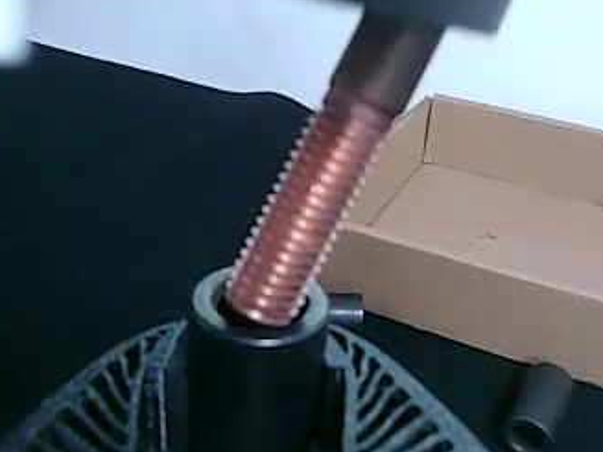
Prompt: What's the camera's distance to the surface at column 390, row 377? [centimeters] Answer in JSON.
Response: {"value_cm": 11.4}

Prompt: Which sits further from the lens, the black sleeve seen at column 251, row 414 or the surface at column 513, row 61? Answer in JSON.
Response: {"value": "surface at column 513, row 61"}

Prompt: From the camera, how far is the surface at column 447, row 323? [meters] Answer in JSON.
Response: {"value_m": 0.270}

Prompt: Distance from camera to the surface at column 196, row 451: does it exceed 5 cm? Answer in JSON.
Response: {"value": true}

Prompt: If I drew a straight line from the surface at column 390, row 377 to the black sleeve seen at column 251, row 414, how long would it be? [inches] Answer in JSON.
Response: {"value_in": 0.8}

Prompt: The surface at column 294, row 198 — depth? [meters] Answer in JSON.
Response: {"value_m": 0.115}

